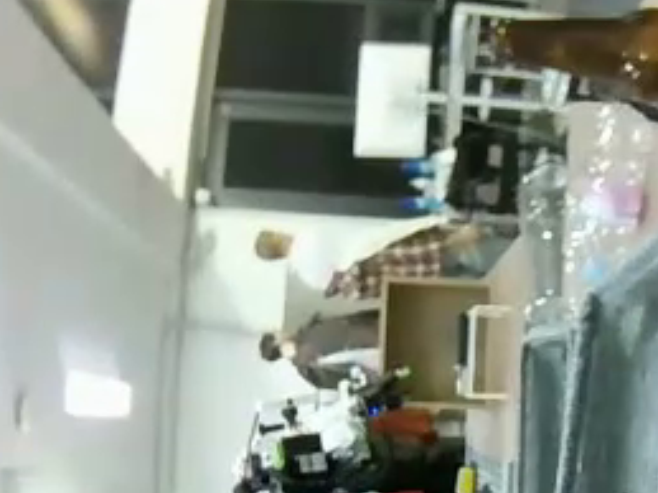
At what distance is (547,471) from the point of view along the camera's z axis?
0.979 metres

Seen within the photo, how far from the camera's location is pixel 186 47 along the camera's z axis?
602.6 centimetres

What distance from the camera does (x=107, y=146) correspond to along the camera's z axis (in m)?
4.838

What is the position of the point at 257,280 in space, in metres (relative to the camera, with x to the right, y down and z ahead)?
(-0.467, 0.216, 6.045)

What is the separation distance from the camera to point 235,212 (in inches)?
242.79

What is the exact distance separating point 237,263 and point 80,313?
1.836m

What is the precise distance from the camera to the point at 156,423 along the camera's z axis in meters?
5.463

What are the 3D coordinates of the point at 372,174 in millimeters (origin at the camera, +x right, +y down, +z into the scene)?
(277, -479, 6153)

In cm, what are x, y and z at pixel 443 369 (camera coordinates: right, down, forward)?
(32.9, 35.7, 267.0)

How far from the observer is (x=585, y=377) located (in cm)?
68.2

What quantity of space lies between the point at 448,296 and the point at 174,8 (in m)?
3.911

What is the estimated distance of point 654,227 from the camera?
804mm

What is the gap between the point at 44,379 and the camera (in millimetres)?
3886

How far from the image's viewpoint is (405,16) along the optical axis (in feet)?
20.445
